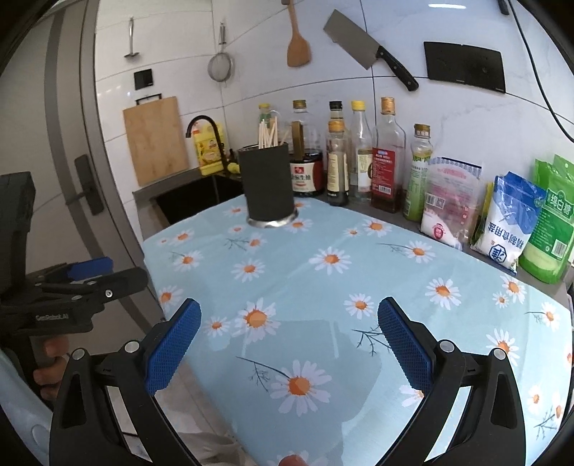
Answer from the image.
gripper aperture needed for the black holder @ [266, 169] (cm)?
Roughly 9.9cm.
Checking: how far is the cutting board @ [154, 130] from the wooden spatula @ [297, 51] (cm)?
Looks like 67.1cm.
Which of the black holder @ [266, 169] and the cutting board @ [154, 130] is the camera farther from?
The cutting board is the more distant one.
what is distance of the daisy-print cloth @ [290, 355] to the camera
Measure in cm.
The daisy-print cloth @ [290, 355] sits about 21.9cm away.
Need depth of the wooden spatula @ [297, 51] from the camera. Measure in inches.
Estimated at 18.6in.
